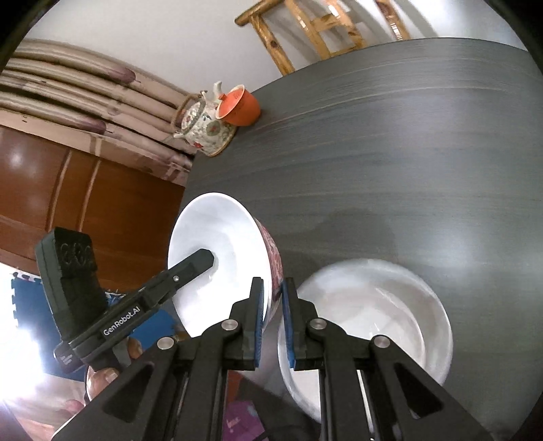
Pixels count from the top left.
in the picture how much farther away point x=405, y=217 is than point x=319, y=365 11.8 centimetres
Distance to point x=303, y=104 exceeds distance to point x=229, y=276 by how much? 15.2 centimetres
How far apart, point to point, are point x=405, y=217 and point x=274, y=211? 17.9 centimetres
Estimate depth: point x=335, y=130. 26.2 centimetres
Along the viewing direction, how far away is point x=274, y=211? 30.2 centimetres
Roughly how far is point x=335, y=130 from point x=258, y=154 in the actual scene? 15.0 centimetres
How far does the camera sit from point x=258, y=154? 36.1 centimetres
